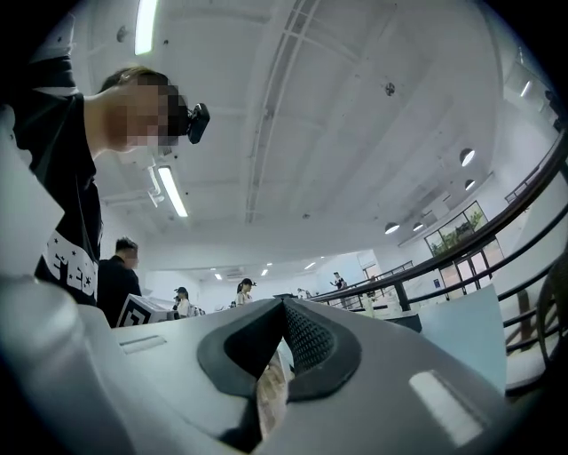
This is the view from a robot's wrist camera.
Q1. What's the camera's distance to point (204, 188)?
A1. 2.65m

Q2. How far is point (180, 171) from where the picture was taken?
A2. 2.11m

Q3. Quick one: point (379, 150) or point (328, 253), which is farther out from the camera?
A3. point (328, 253)

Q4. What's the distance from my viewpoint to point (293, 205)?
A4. 4.06m

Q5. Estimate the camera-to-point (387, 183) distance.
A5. 3.74m

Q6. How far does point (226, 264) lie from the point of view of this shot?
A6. 3.37m

